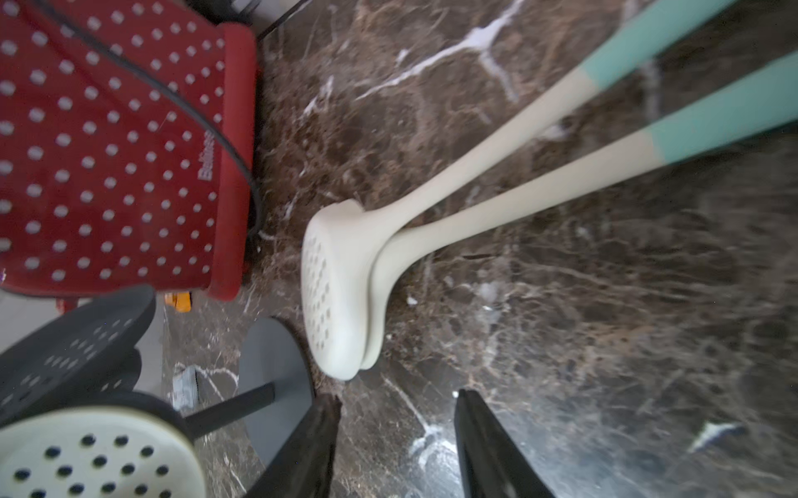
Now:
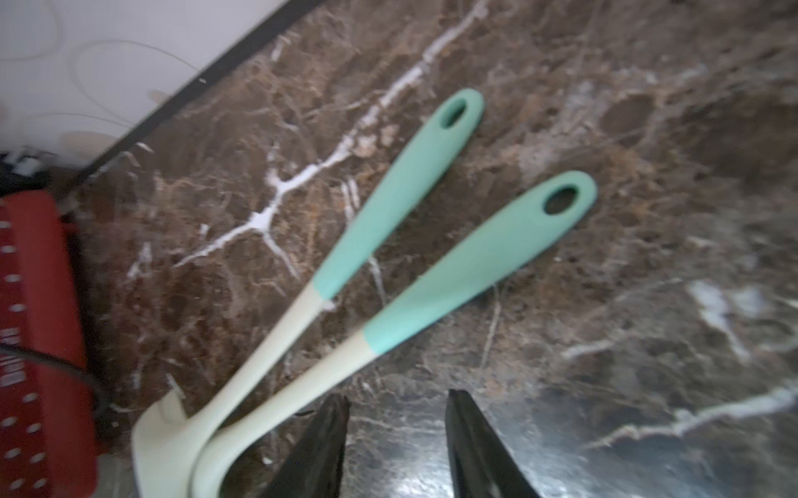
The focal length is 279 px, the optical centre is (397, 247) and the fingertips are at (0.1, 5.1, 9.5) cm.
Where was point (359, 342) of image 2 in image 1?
[639, 141]
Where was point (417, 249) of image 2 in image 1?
[749, 48]
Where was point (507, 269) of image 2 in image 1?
out of view
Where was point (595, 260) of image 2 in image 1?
out of view
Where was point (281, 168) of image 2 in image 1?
out of view
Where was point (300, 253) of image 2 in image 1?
[528, 71]
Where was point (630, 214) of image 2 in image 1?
out of view
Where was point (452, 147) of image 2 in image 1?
out of view
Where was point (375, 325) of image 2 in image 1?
[671, 122]
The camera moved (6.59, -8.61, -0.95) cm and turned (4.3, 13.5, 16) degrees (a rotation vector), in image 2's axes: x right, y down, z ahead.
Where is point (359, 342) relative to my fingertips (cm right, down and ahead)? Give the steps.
Same point in image 1: (639, 141)
Lens distortion: small
Corrected for the turn = (639, 141) rotated by (-4.3, -13.5, -16) degrees = (510, 133)
Parallax in y = 133 - 342 = -209 px
Pixels from centre = 133 - 247 = -114 px
Depth = (focal length * move down - pixels from centre * move ahead) / parallax = (279 * (-8.61) - (-114) * (-0.95)) / (-209) = (-2402.19 - 108.3) / (-209) = -2510.49 / (-209) = 12.0 cm
Right of the camera: about -1.6 cm
Down from the camera: about 3.8 cm
Offset = (right, down, depth) - fingertips = (-1.6, 3.8, 12.0) - (0.1, 5.1, 9.5) = (-1.7, -1.3, 2.5) cm
Between the fingers? no
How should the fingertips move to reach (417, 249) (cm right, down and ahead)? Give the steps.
Same point in image 1: (749, 48)
Lens distortion: small
Corrected for the turn = (749, 48) rotated by (-4.3, -13.5, -16) degrees = (559, 52)
Parallax in y = 52 - 249 = -197 px
Pixels from centre = 52 - 247 = -195 px
Depth = (focal length * move down - pixels from centre * move ahead) / parallax = (279 * (-8.61) - (-195) * (-0.95)) / (-197) = (-2402.19 - 185.25) / (-197) = -2587.44 / (-197) = 13.1 cm
Right of the camera = (x - centre x) * depth / focal length = (417 - 397) * 13.1 / 279 = 0.9 cm
Down from the camera = (y - centre y) * depth / focal length = (249 - 247) * 13.1 / 279 = 0.1 cm
Offset = (right, down, depth) - fingertips = (0.9, 0.1, 13.1) - (0.1, 5.1, 9.5) = (0.8, -5.0, 3.6) cm
Between the fingers? no
